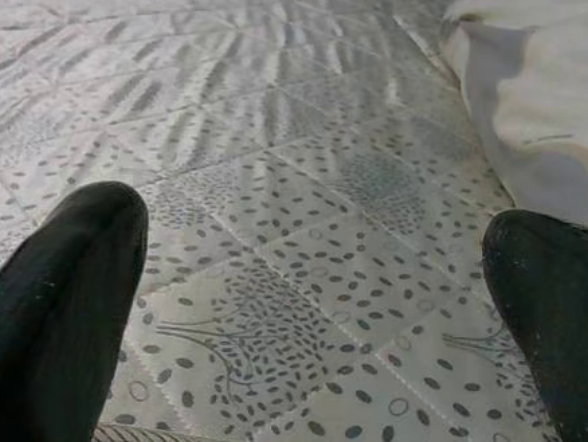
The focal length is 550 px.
pixel (526,20) depth from viewpoint: 45.9 centimetres.
pixel (155,98) distance from lens: 51.7 centimetres.
Euclidean distance pixel (526,20) to pixel (529,359): 44.8 centimetres.
distance from camera to pixel (234,6): 80.2 centimetres.
d_depth(pixel (155,348), pixel (529,359)): 18.8 centimetres.
pixel (412,371) camera depth: 28.7 centimetres.
pixel (267,379) distance to camera: 27.1 centimetres.
